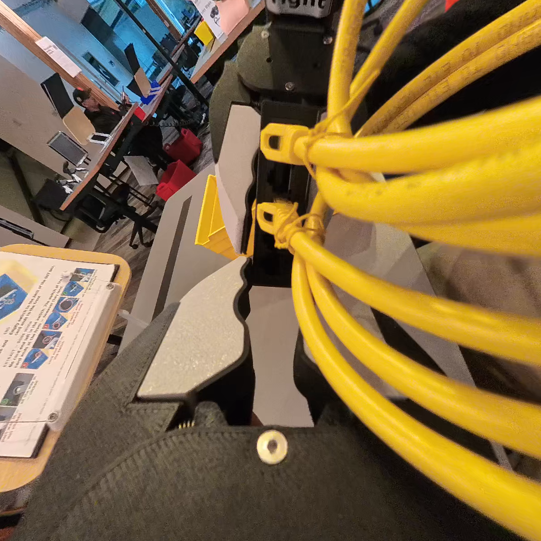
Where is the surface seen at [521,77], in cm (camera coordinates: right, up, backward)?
(22.3, 17.1, -21.9)

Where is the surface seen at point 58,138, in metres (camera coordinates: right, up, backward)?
(-2.360, 1.459, -2.799)

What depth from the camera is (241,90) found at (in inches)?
6.21

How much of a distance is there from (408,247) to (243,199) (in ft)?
0.852

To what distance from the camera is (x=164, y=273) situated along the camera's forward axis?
2.387 feet

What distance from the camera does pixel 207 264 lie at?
0.601 m

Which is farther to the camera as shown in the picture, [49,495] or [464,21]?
[464,21]

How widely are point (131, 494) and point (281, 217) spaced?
8.6cm

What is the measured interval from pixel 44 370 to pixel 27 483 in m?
0.130

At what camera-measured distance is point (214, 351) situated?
73mm

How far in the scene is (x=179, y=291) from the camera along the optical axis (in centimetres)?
62.4

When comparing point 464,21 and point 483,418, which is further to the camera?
point 464,21

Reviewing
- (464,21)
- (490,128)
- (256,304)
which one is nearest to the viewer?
(490,128)

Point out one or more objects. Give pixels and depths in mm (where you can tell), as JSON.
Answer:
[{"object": "yellow bin", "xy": [211, 225]}, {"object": "black switch", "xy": [281, 187], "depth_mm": 111}, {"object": "instruction sheet", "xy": [42, 342], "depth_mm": 366}, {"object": "yellow cords", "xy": [429, 312]}]

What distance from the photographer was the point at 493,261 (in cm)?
26.9

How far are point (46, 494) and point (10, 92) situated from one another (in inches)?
320.88

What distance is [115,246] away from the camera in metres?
3.929

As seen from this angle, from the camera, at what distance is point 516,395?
256 millimetres
